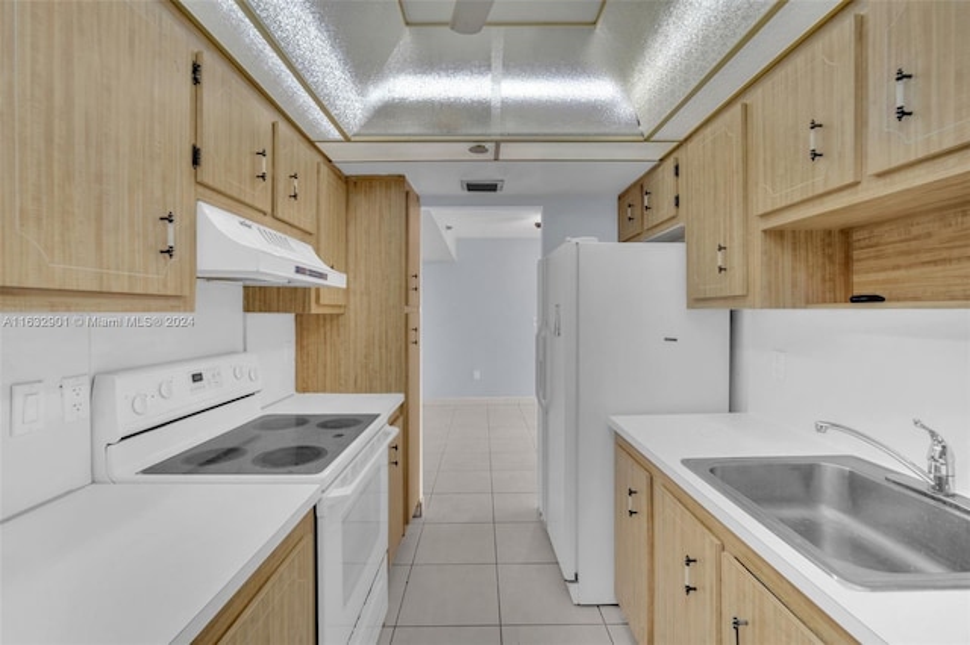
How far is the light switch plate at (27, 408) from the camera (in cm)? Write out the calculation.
Edge pixels: (26, 382), (26, 433)
True size ≈ 12.4 cm
Size in pixels = 433 - 382 = 51 px
Focal length ≈ 450 px
Distance from the camera = focal length · true size / size in pixels = 450 · 12.4 / 51 = 109.4 cm
